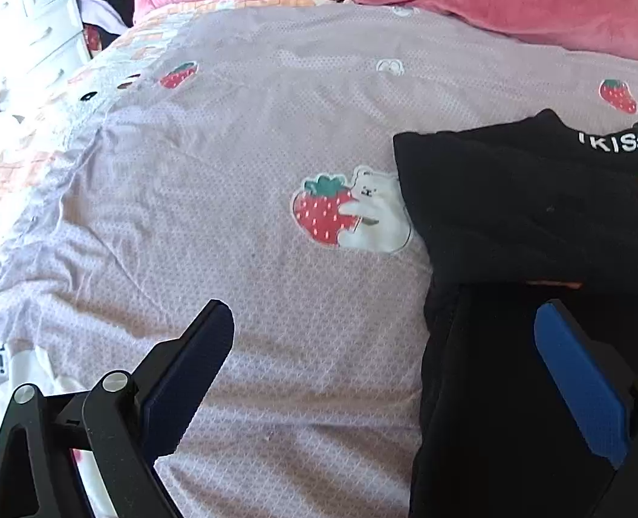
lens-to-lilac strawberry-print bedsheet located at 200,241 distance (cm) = 26.3
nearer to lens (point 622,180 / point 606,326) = point 606,326
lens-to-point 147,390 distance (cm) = 7.5
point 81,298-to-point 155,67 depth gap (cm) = 21.5
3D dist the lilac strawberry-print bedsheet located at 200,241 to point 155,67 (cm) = 35.7
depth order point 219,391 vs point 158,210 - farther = point 158,210
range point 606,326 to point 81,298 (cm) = 35.9
